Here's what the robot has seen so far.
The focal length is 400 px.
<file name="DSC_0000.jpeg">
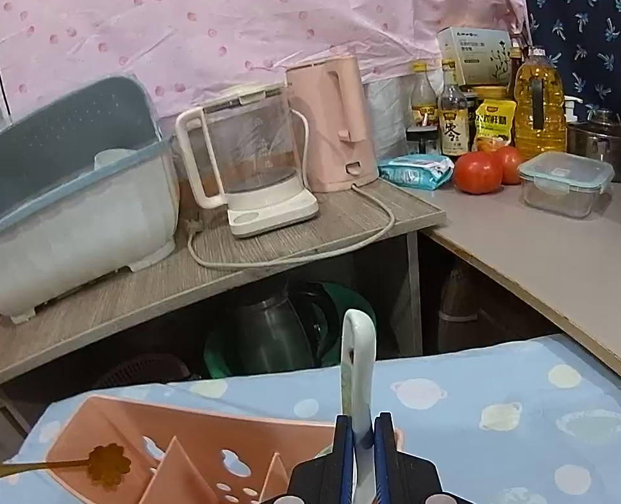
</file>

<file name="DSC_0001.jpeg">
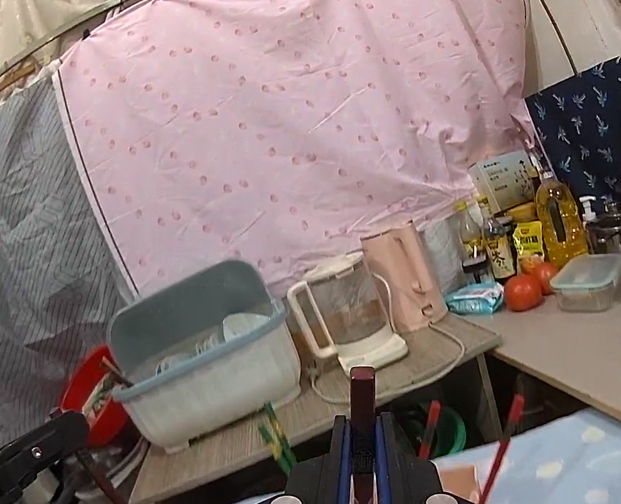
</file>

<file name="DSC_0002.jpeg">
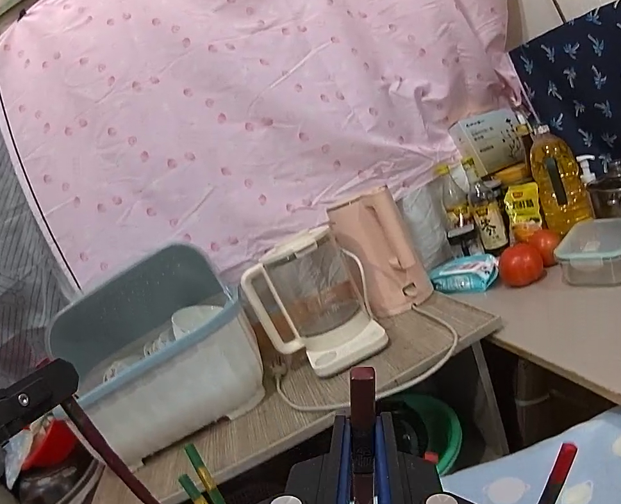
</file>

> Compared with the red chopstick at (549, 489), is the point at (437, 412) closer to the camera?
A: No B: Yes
A
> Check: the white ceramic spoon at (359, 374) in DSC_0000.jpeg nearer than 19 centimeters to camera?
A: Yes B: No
A
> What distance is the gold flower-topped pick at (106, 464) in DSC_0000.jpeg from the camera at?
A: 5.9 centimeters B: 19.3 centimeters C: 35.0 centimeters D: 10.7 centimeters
B
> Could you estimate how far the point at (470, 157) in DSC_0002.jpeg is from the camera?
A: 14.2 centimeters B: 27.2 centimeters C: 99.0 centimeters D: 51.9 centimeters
C
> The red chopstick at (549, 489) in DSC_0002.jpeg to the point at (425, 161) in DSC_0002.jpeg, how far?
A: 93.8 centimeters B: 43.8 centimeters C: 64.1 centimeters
A
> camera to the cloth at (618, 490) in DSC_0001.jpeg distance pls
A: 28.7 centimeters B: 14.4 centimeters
A
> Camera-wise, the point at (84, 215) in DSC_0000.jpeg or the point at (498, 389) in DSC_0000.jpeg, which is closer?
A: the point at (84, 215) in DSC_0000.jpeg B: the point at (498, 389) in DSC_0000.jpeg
B
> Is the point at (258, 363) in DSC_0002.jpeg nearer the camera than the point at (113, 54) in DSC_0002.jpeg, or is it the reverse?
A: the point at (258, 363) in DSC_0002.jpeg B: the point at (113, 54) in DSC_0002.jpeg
A
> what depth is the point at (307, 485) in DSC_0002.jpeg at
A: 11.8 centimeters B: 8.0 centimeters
B
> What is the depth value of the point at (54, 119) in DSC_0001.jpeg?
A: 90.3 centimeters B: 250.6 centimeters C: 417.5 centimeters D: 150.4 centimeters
A
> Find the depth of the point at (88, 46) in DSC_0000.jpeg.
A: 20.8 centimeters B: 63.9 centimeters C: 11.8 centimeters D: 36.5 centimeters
B
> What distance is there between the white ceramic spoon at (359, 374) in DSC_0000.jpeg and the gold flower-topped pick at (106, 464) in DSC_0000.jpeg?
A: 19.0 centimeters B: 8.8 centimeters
A
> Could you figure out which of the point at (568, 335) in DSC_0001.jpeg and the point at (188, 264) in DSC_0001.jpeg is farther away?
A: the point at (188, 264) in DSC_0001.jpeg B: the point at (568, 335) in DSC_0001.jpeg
A
